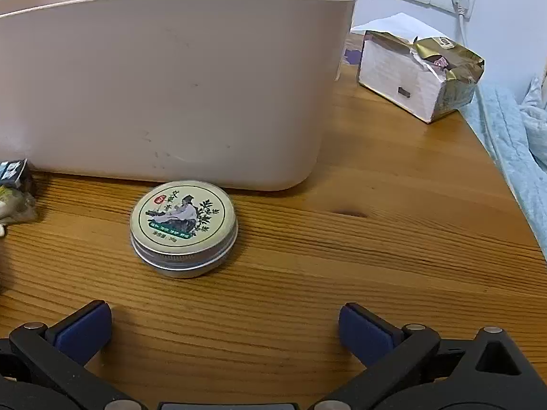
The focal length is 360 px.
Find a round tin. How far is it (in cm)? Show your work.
Position in the image: (184, 225)
Opposite edges: (130, 229), (237, 229)
Size in the image = 237 - 130 = 107 px
Physical size ≈ 5.2 cm
Depth = focal length × physical size / size in the image = 360 × 5.2 / 107 = 17.5 cm
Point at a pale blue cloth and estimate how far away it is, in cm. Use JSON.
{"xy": [530, 174], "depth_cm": 31.3}
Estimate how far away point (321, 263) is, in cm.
18.0
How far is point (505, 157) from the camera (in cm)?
34.7
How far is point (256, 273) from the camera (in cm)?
17.4
